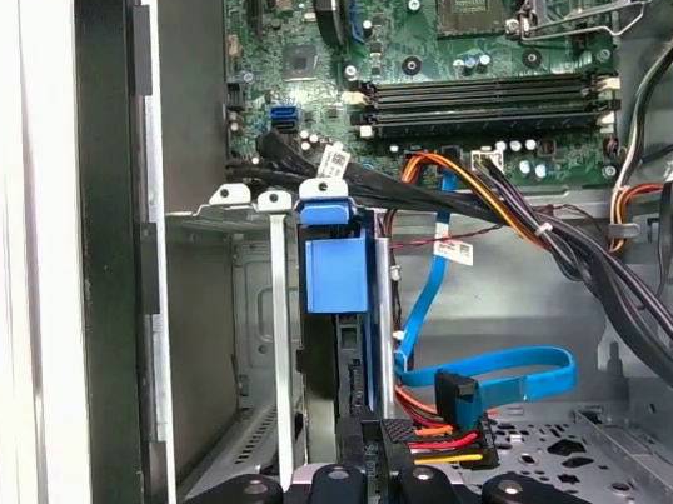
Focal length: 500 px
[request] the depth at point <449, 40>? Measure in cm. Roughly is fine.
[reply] Seen from the camera, point <449, 40> lies at a depth of 31 cm.
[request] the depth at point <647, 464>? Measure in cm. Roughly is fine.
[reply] Seen from the camera, point <647, 464> lies at a depth of 25 cm.
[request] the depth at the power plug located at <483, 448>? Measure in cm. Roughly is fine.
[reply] Seen from the camera, the power plug located at <483, 448> lies at a depth of 17 cm.
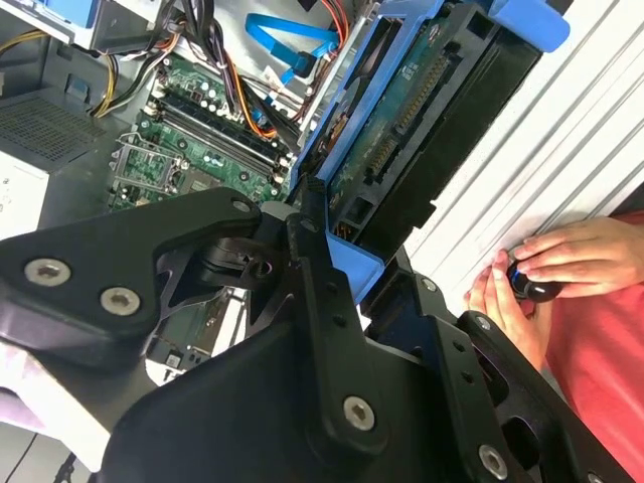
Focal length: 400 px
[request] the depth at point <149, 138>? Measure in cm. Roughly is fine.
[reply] Seen from the camera, point <149, 138> lies at a depth of 44 cm.
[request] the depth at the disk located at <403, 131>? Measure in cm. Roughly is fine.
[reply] Seen from the camera, the disk located at <403, 131> lies at a depth of 12 cm.
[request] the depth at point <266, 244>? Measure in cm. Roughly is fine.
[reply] Seen from the camera, point <266, 244> lies at a depth of 12 cm.
